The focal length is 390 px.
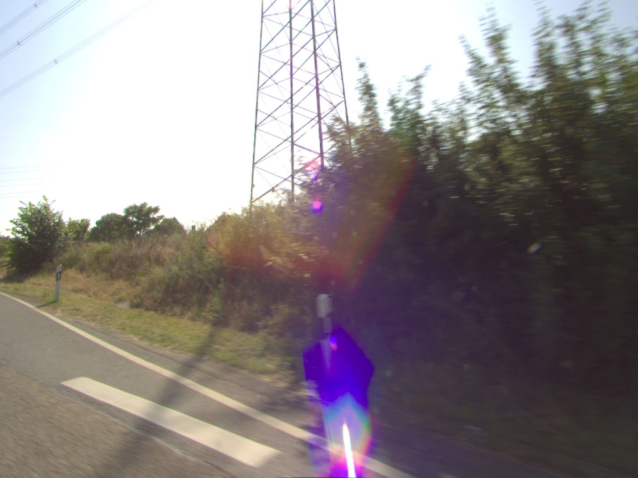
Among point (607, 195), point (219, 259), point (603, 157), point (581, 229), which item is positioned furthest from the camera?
point (219, 259)

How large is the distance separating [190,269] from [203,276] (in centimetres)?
166

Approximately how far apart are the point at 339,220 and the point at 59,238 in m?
26.1

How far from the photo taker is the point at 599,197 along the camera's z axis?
15.1 ft

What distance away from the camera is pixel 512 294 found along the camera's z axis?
15.4 feet

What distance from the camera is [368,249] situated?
18.8 ft

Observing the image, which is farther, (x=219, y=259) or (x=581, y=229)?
(x=219, y=259)

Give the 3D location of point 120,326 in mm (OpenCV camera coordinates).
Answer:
(-4090, 1728, 8063)

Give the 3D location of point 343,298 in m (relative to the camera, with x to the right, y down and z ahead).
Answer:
(0.41, 0.95, 6.41)

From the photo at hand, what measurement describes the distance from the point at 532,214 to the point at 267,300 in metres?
5.48

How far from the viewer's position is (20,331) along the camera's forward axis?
290 inches

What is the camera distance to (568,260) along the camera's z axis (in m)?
3.97

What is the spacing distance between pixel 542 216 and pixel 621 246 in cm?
81

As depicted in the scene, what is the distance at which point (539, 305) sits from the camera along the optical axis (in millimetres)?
4237

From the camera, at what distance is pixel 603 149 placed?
3.91 meters

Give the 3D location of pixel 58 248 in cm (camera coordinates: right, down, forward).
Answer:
(-1513, 52, 2284)

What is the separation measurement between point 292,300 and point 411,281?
3370 millimetres

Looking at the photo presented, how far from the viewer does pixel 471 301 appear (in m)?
5.81

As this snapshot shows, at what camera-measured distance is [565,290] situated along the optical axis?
4.49m

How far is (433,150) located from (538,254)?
241 centimetres

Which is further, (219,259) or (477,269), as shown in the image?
(219,259)

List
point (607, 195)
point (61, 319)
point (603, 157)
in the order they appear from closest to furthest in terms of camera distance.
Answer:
point (607, 195)
point (603, 157)
point (61, 319)
